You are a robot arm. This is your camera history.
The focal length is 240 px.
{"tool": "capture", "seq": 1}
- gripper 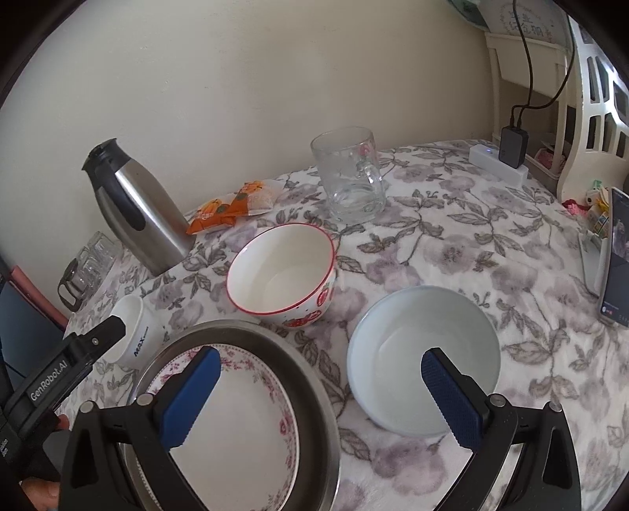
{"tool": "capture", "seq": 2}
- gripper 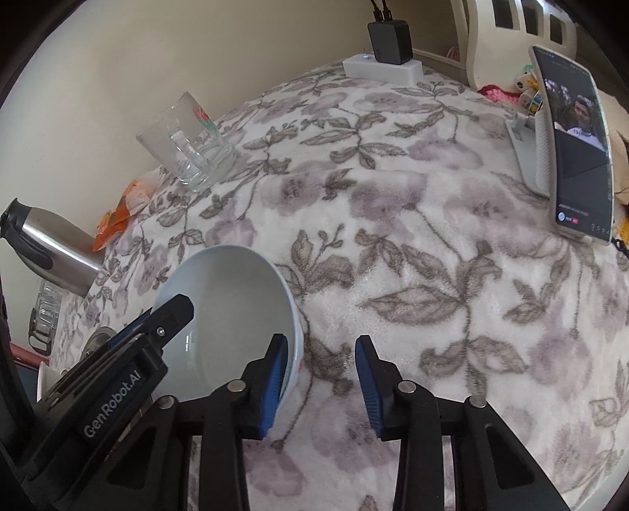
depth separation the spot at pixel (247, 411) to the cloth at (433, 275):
0.072 m
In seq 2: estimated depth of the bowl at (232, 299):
0.148 m
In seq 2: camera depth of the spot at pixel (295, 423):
0.133 m
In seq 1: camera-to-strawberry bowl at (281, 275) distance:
0.297 m
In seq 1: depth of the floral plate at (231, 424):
0.179 m
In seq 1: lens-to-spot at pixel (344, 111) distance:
0.415 m
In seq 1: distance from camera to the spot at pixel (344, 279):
0.272 m
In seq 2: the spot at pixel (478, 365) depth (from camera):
0.111 m
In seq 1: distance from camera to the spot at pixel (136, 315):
0.300 m
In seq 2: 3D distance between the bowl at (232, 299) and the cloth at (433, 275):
0.128 m
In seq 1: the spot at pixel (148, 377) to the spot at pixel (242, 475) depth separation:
0.050 m
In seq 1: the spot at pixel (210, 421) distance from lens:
0.187 m
